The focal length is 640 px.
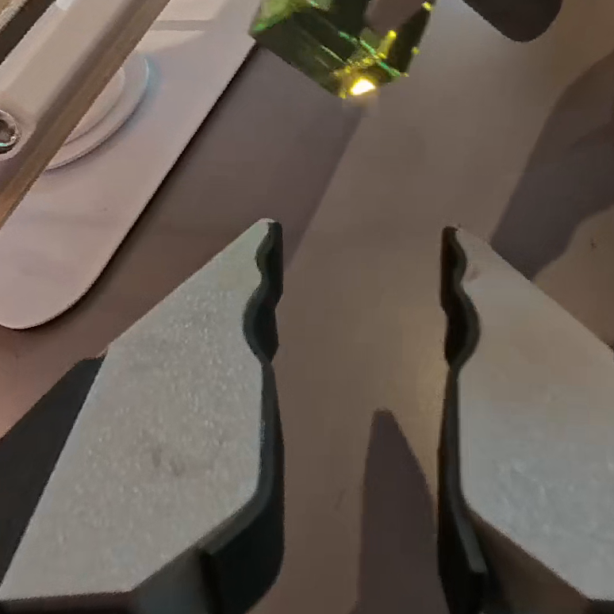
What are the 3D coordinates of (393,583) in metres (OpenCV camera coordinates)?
(0.023, 0.069, 0.160)

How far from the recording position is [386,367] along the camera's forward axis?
19.1cm

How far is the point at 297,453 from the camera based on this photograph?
0.19 meters

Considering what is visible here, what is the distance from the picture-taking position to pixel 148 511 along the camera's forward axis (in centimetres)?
7.4

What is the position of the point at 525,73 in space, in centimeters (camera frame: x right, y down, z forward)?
(8.2, -8.7, 22.8)

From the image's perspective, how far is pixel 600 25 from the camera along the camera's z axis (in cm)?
22.5

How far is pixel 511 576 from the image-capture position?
67 millimetres

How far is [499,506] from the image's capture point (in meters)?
0.07

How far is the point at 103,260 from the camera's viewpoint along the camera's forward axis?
0.27 m

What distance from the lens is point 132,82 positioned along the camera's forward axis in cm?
31.8

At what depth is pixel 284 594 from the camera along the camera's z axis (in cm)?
17.0
